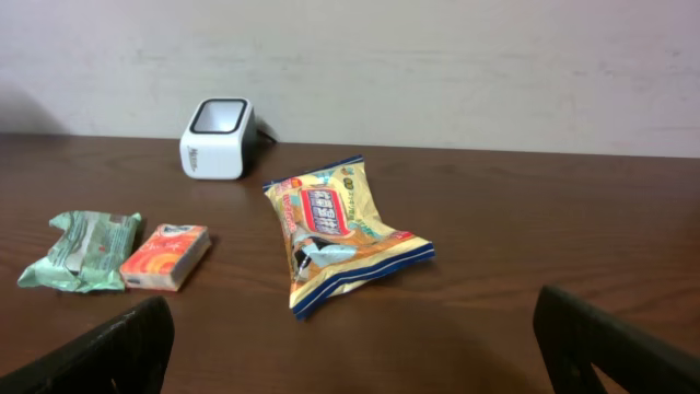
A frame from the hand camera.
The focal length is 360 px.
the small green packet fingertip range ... 31.8cm
